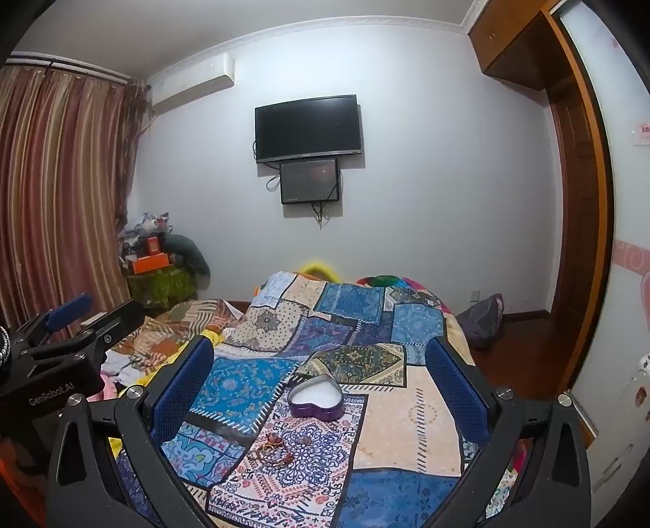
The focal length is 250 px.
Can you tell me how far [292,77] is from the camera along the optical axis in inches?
58.74

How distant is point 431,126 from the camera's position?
142.6 cm

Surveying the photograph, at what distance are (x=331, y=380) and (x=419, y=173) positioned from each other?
5.058ft

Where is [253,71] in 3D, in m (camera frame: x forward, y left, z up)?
(1.515, 0.509, 1.590)

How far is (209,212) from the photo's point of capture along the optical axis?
1859 mm

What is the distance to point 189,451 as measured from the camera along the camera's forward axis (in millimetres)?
295

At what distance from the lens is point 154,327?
1022 millimetres

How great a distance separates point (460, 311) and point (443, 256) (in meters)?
0.48

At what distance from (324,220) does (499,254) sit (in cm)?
137.4

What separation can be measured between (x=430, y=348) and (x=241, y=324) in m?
0.86

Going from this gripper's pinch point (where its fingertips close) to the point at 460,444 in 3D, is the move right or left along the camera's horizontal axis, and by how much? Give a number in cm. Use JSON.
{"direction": "right", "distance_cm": 22.4}

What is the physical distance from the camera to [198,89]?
1.55 metres

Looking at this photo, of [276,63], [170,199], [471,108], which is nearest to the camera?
[471,108]

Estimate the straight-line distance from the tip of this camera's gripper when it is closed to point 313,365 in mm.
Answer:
437

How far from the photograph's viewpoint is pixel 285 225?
178.3 centimetres

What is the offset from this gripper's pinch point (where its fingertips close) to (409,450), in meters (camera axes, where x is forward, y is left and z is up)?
(0.153, -0.137, -0.234)

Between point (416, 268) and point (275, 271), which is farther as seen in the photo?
point (275, 271)

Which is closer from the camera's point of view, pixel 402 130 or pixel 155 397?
pixel 155 397

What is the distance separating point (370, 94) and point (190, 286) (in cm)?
202.9

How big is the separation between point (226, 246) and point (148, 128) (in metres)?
1.53

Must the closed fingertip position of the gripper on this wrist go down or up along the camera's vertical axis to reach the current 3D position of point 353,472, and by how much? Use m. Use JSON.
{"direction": "down", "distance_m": 0.239}

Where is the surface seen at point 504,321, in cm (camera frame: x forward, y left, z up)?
(167.0, -160.4, -44.9)

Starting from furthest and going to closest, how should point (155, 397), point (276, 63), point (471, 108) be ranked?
point (276, 63), point (471, 108), point (155, 397)

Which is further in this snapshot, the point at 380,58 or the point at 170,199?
the point at 170,199

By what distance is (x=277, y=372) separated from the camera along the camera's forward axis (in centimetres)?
55.1

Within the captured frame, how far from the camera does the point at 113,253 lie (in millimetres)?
1531

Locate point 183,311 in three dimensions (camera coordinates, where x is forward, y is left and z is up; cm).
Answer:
(129.8, 77.1, -24.8)
